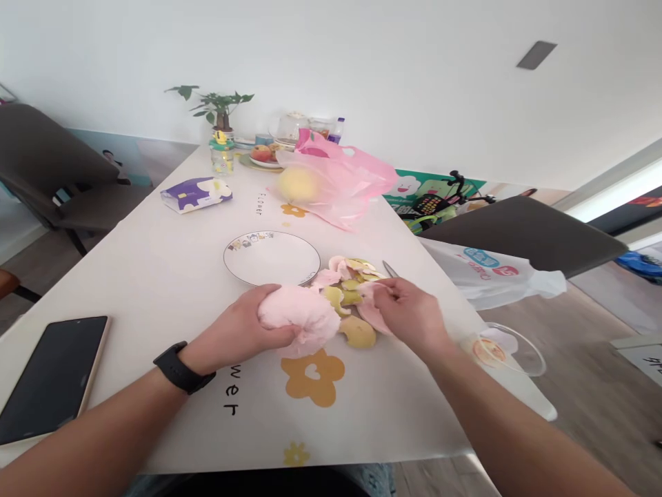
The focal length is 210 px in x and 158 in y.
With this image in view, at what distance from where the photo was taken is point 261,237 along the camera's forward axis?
1.658 ft

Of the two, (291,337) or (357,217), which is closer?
(291,337)

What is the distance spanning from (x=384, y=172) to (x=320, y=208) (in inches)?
7.91

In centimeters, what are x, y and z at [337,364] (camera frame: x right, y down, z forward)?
(0.8, 23.8, 34.2)

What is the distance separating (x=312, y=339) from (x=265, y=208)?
53.0 centimetres

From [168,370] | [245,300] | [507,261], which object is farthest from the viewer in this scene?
[507,261]

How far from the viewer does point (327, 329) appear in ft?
0.96

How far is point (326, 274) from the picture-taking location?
44.8 centimetres

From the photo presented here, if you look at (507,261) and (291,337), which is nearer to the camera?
(291,337)

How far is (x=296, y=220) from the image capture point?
2.145ft

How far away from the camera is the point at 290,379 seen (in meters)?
0.30

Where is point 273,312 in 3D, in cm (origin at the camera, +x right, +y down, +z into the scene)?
(-7.6, 11.1, 27.1)

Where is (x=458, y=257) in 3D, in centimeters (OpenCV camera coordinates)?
(43.4, 4.3, 88.0)

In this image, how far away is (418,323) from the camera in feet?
0.89

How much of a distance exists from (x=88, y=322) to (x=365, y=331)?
44.5 centimetres

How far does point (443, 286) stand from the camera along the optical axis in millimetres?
573

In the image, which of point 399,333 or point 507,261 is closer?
point 399,333

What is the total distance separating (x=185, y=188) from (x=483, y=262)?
1.00m

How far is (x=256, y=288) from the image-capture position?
29.7cm

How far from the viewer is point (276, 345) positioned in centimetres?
23.9

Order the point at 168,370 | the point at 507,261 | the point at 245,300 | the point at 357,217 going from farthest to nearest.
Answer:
1. the point at 507,261
2. the point at 357,217
3. the point at 245,300
4. the point at 168,370

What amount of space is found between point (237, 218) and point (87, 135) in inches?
55.62

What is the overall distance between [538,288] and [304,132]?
0.90m
